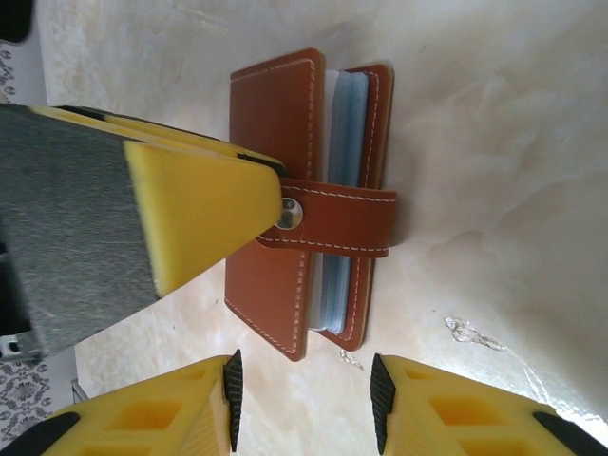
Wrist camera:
**How far back from the lens is pixel (456, 33), in metres? Tell me briefly.**
The distance from the camera to pixel (456, 33) is 0.106m.

**How far back from the lens is the snap at (291, 212), in metres? Tell me briefly.**
In camera coordinates, the snap at (291, 212) has a depth of 0.113m.

**Please compute the straight-line distance between the holder at (270, 123) and pixel (275, 370). In metres, please. Tell me briefly.**
Measured in 3D, the distance from the holder at (270, 123) to pixel (275, 370) is 0.122m.

**Tell me how far into the scene pixel (210, 348) sits, measured from the camera. In metres, please. Tell me briefly.**
The depth of pixel (210, 348) is 0.242m.

**depth from camera for pixel (311, 276)
In metres, please. Tell me briefly.**
The depth of pixel (311, 276) is 0.128m.

**What depth would a depth sensor at the camera report for the holder at (270, 123), in metres? Tell me briefly.**
From the lens, the holder at (270, 123) is about 0.134m away.

**What's the camera's distance to pixel (275, 370), in metres? Tell me briefly.**
The z-distance from the camera to pixel (275, 370) is 0.189m.

